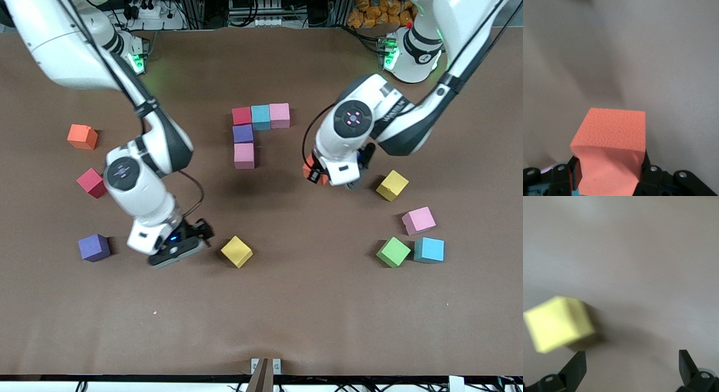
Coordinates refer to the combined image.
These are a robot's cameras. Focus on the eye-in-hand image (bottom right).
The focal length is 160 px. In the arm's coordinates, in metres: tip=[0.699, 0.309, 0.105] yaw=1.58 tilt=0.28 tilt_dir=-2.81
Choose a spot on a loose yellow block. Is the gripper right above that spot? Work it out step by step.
Loose yellow block: pixel (558, 323)
Where the gripper would land: (642, 338)
Error right in the picture ≈ -0.113 m
Error up in the picture ≈ 0.029 m
Picture right, in the arm's axes = (cos(yaw), sin(yaw)) = (cos(1.58), sin(1.58)) = (-0.009, 1.000)
Picture up, in the arm's axes = (-sin(yaw), cos(yaw)) = (-1.000, -0.009)
Move = error right × picture right + error up × picture up = -0.113 × (-0.009, 1.000) + 0.029 × (-1.000, -0.009) = (-0.028, -0.113) m
New position = tip + move = (0.699, 0.309) + (-0.028, -0.113) = (0.671, 0.196) m
Length of the move = √((-0.028)² + (-0.113)²) = 0.116 m
Lined up (within 0.02 m)? 0.116 ≥ 0.02, so no
